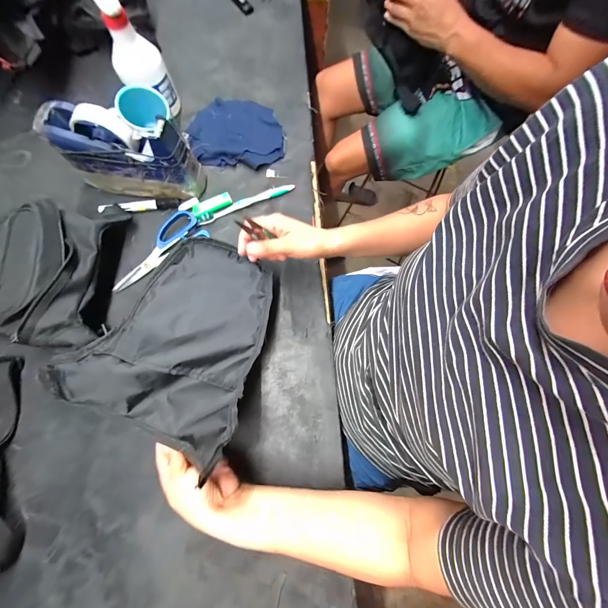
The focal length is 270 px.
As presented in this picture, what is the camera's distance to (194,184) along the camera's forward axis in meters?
0.456

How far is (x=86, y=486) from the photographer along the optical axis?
14.47 inches

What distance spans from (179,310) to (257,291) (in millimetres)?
112

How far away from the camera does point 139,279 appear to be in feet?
1.442

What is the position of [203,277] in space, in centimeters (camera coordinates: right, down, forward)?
(-15.0, -3.9, 40.3)

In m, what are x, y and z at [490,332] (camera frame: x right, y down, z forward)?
(0.130, 0.020, 0.189)

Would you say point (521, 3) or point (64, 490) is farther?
point (521, 3)

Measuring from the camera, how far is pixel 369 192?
138.2 cm

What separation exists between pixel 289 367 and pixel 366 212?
1.272 metres

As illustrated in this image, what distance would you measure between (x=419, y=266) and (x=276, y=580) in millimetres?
420

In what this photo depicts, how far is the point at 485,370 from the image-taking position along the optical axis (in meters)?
0.203

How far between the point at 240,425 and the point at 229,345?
0.120 m

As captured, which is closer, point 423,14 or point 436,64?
point 423,14

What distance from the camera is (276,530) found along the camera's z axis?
0.945ft

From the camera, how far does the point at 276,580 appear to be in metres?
0.342

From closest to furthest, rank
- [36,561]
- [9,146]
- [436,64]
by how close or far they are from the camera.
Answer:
[36,561], [9,146], [436,64]

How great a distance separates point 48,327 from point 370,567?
1.544 ft

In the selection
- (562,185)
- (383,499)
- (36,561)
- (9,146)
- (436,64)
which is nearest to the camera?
(562,185)

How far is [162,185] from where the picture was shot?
45.2cm

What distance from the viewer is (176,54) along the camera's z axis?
58.1 cm

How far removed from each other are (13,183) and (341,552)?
0.769 m

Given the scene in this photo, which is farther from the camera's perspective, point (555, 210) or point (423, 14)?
point (423, 14)

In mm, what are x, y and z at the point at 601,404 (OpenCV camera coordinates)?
(156, 53, 142)
